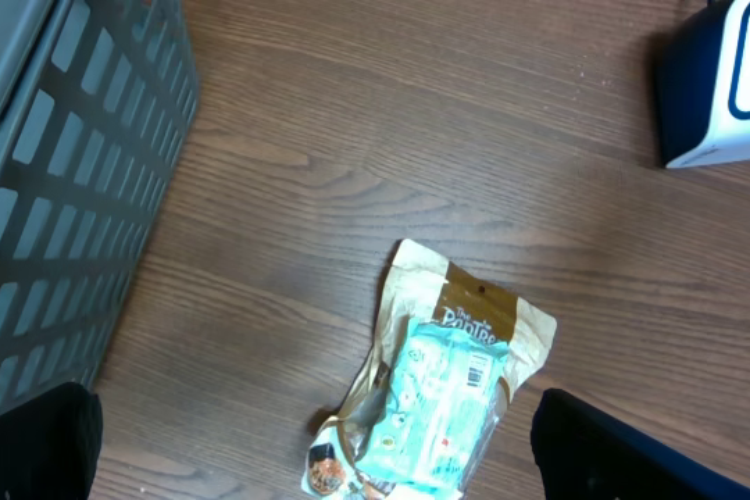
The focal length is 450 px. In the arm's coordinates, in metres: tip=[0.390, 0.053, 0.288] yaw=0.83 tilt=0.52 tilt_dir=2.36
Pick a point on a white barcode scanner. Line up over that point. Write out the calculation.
White barcode scanner: pixel (703, 64)
Going straight down, the gripper lands at: (297, 313)
Gap right in the image ≈ 0.306 m
Gap up in the image ≈ 0.196 m
Image right, in the arm's axes = (cos(yaw), sin(yaw)) = (cos(0.83), sin(0.83)) = (0.675, 0.738)
Image up, in the arm's axes = (-sin(yaw), cos(yaw)) = (-0.738, 0.675)
Move = gap right × image right + gap up × image up = 0.306 × (0.675, 0.738) + 0.196 × (-0.738, 0.675) = (0.062, 0.358) m
New position = tip + move = (0.390, 0.053) + (0.062, 0.358) = (0.452, 0.411) m
Distance to move = √(0.062² + 0.358²) = 0.363 m
Already lined up (within 0.02 m)? 0.363 ≥ 0.02, so no
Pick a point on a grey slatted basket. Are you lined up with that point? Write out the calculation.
Grey slatted basket: pixel (15, 188)
Going straight down, the gripper lands at: (297, 313)
Gap right in the image ≈ -0.107 m
Gap up in the image ≈ 0.061 m
Image right, in the arm's axes = (cos(yaw), sin(yaw)) = (cos(0.83), sin(0.83)) = (0.675, 0.738)
Image up, in the arm's axes = (-sin(yaw), cos(yaw)) = (-0.738, 0.675)
Move = gap right × image right + gap up × image up = -0.107 × (0.675, 0.738) + 0.061 × (-0.738, 0.675) = (-0.117, -0.038) m
New position = tip + move = (0.390, 0.053) + (-0.117, -0.038) = (0.273, 0.015) m
Distance to move = √((-0.117)² + (-0.038)²) = 0.123 m
Lined up (within 0.02 m)? 0.123 ≥ 0.02, so no
